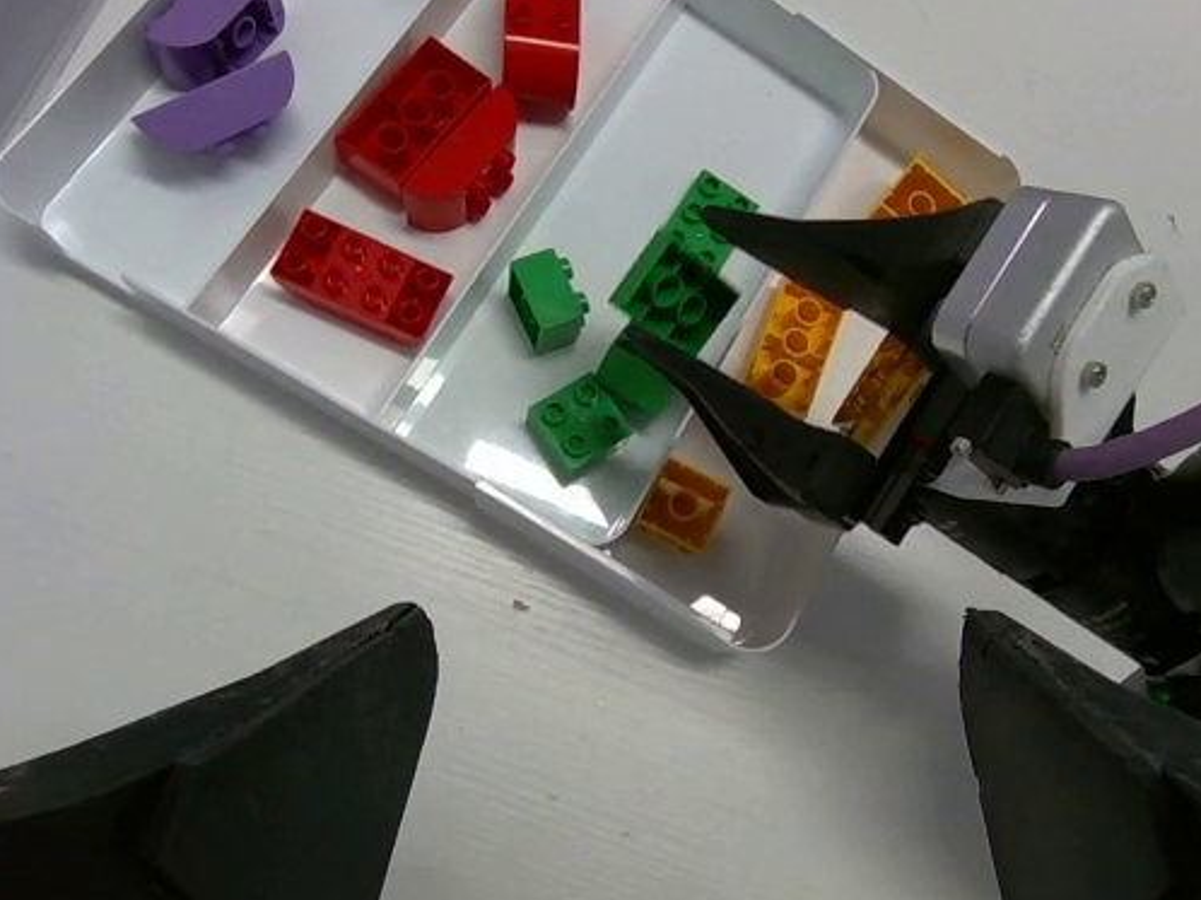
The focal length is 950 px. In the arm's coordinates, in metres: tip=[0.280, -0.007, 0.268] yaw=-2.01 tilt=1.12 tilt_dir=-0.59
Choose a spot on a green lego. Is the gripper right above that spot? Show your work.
Green lego: at (577, 423)
Spot straight below the gripper: (530, 690)
Error right in the picture: about 0.012 m
Error up in the picture: about 0.107 m
Picture right, in the arm's axes = (cos(yaw), sin(yaw)) = (cos(-2.01), sin(-2.01)) = (-0.425, -0.905)
Picture up, in the arm's axes = (-sin(yaw), cos(yaw)) = (0.905, -0.425)
Move = error right * picture right + error up * picture up = 0.012 * (-0.425, -0.905) + 0.107 * (0.905, -0.425) = (0.092, -0.056) m
Target = tip + move = (0.280, -0.007) + (0.092, -0.056) = (0.372, -0.063) m
Distance to move = sqrt(0.092^2 + (-0.056)^2) = 0.108 m
Lined up (within 0.02 m)? 0.108 >= 0.02, so no
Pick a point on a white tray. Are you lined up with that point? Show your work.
White tray: at (700, 78)
Spot straight below the gripper: (530, 690)
Error right in the picture: about 0.065 m
Error up in the picture: about 0.290 m
Picture right, in the arm's axes = (cos(yaw), sin(yaw)) = (cos(-2.01), sin(-2.01)) = (-0.425, -0.905)
Picture up, in the arm's axes = (-sin(yaw), cos(yaw)) = (0.905, -0.425)
Move = error right * picture right + error up * picture up = 0.065 * (-0.425, -0.905) + 0.290 * (0.905, -0.425) = (0.235, -0.182) m
Target = tip + move = (0.280, -0.007) + (0.235, -0.182) = (0.515, -0.189) m
Distance to move = sqrt(0.235^2 + (-0.182)^2) = 0.297 m
Lined up (within 0.02 m)? 0.297 >= 0.02, so no
